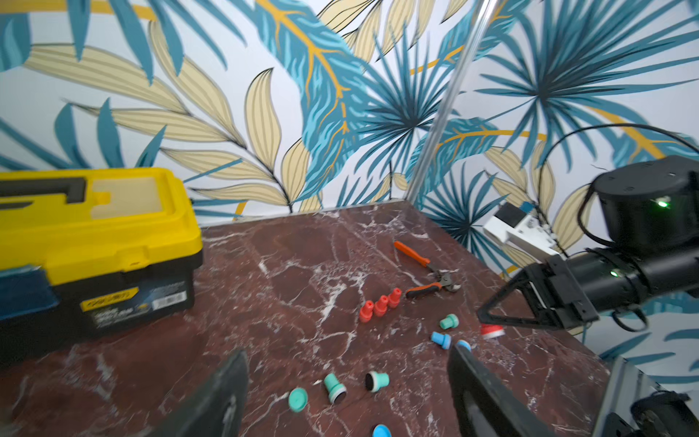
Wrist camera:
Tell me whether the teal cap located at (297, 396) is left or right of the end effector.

Left.

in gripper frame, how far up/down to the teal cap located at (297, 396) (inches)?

11.5 in down.

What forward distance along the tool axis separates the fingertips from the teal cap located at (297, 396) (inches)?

5.7 in.

